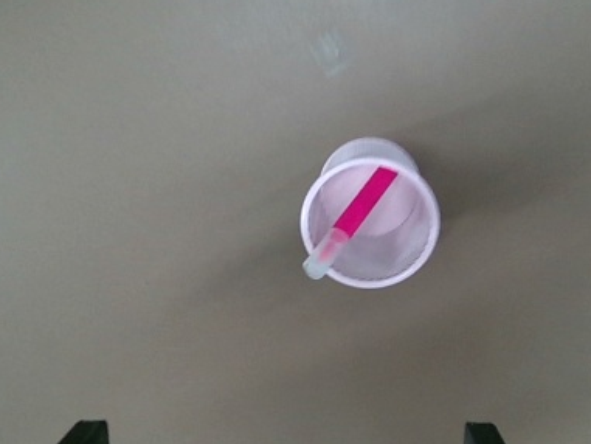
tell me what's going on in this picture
a pale, pinkish-white cup sits on a plain grey-brown surface, with a bright pink stick that has a pale end resting in it. the dark tips of a gripper poke in at the bottom left and bottom right, and the rest of the surface is mostly bare.

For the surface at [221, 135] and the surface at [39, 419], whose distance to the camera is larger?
The surface at [39, 419]

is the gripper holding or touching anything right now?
no, there's nothing between its fingers and it isn't touching anything.

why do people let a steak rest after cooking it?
resting helps the meat hold on to its juices when you cut it.

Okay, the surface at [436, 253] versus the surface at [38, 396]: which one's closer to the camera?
The surface at [436, 253]

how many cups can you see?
just one

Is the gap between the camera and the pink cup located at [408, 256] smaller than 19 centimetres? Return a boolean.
False

